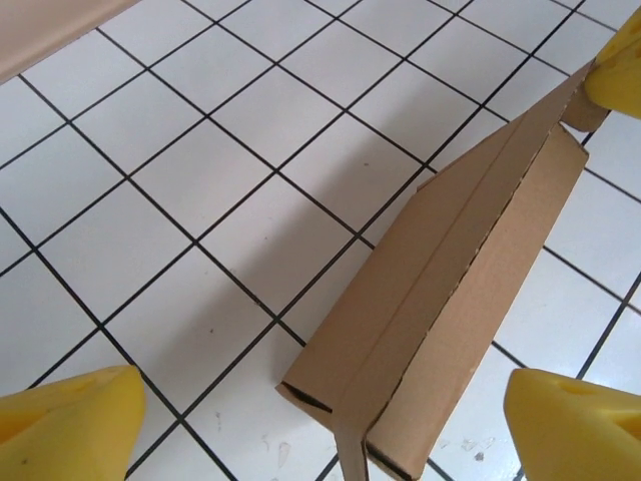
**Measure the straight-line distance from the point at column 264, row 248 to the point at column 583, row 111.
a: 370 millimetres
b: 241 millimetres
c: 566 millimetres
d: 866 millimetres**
b

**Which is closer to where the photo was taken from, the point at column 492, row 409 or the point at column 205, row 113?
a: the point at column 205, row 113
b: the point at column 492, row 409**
b

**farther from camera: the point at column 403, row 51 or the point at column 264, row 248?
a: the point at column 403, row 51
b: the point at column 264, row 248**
a

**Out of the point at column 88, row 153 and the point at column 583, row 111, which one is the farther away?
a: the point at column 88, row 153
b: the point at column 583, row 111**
a

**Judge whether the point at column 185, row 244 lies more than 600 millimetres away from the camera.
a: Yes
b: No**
b

